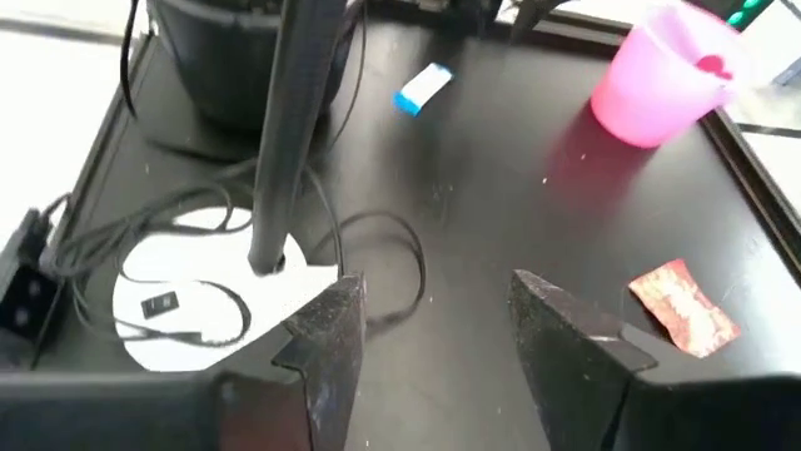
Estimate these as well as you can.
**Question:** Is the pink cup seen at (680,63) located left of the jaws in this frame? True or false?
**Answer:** False

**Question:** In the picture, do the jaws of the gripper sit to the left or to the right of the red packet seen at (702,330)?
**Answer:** Left

